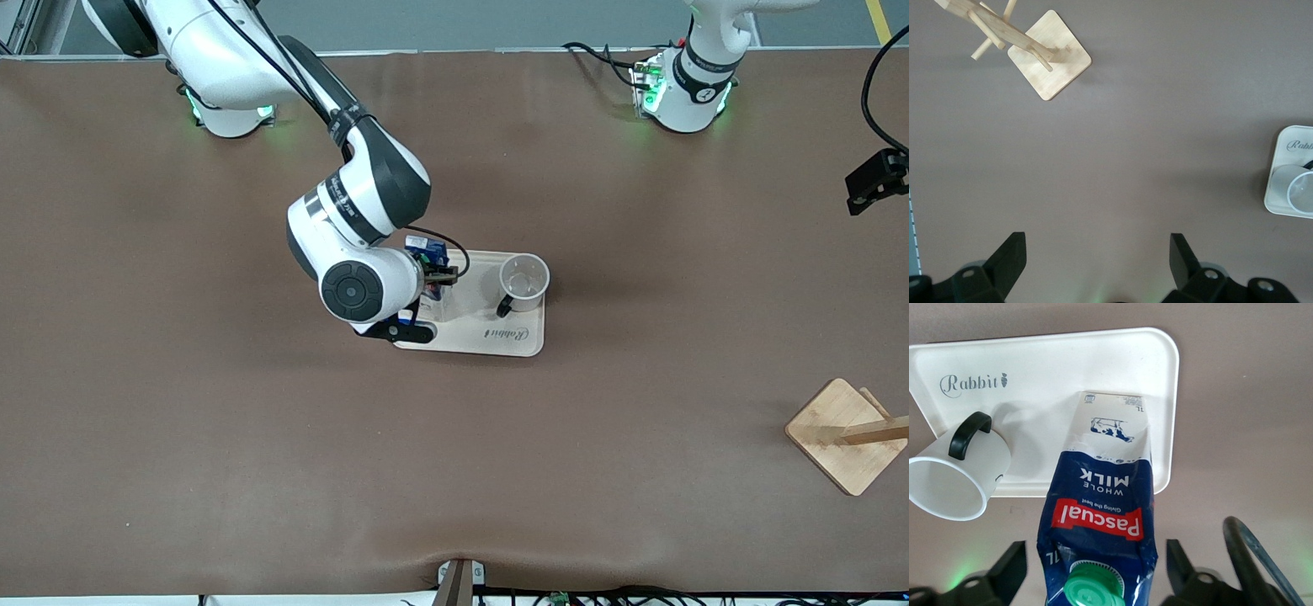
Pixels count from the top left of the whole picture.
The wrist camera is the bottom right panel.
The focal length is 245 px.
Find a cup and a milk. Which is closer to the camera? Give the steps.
Cup: at (960, 480), depth ~ 28.4 cm
Milk: at (1104, 491), depth ~ 16.3 cm
Compare the depths: 16.3 < 28.4
Closer to the camera: milk
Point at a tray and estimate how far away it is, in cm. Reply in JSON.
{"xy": [1035, 372], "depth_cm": 26.5}
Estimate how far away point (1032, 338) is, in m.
0.246
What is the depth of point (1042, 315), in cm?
23.7
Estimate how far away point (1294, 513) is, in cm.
37.1
